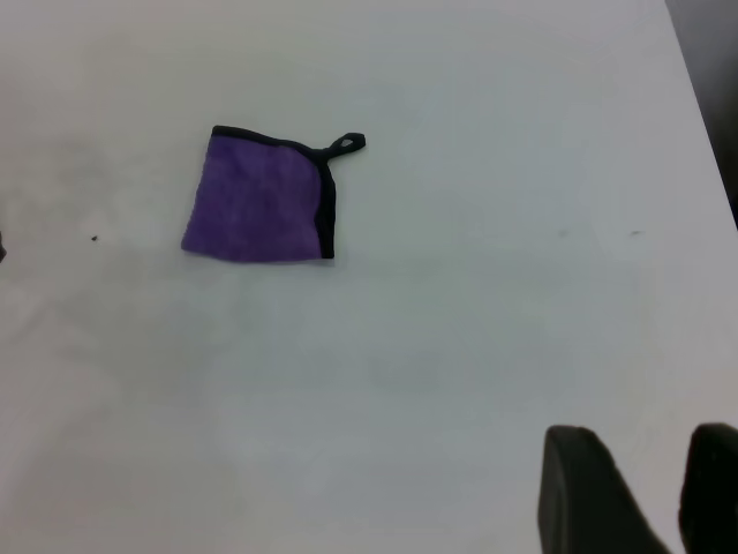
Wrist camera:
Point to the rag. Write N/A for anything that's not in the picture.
(260, 210)
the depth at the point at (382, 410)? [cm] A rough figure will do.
Around 49 cm.
